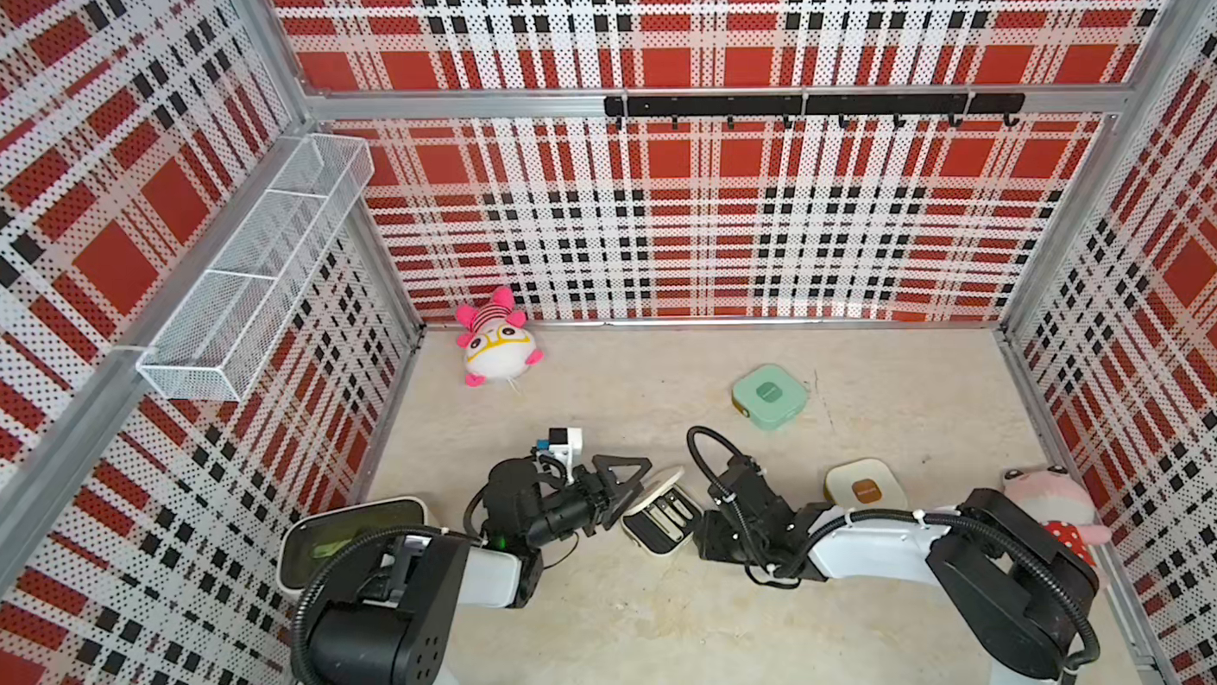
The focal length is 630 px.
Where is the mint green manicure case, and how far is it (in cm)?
(770, 396), 109.1 cm
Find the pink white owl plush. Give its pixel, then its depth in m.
(497, 345), 1.102 m
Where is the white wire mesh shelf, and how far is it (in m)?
(216, 346), 0.696 m
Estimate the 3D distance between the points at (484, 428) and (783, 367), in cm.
54.1
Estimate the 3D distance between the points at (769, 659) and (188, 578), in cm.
70.7
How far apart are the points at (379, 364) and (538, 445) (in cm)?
49.5
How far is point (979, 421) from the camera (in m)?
1.091
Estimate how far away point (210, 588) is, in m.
0.752
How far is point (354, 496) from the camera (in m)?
1.058
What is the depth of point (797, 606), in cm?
89.7
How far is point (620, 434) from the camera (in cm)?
108.1
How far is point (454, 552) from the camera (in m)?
0.512
